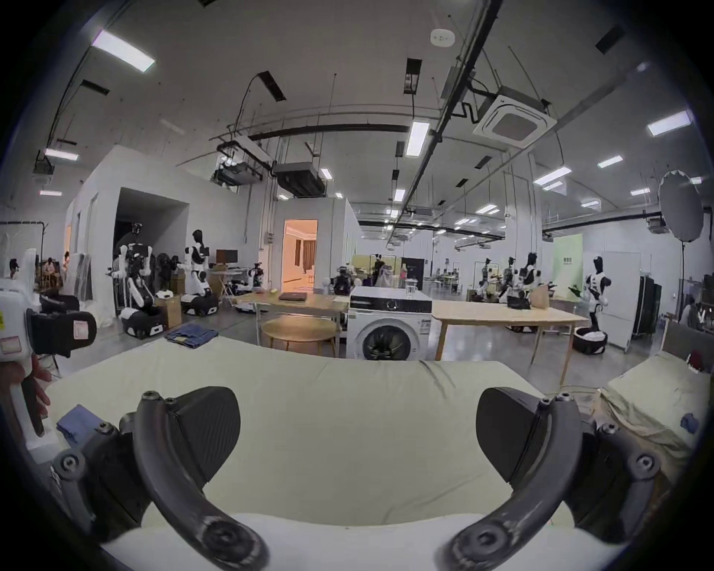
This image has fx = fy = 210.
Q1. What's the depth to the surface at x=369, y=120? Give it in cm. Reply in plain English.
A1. The photo places the surface at x=369, y=120 at a depth of 442 centimeters.

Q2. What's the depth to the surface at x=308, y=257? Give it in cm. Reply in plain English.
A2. The photo places the surface at x=308, y=257 at a depth of 682 centimeters.

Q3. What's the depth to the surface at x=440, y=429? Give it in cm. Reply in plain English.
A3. The photo places the surface at x=440, y=429 at a depth of 53 centimeters.

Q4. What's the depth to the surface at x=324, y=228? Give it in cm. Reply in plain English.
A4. The photo places the surface at x=324, y=228 at a depth of 635 centimeters.

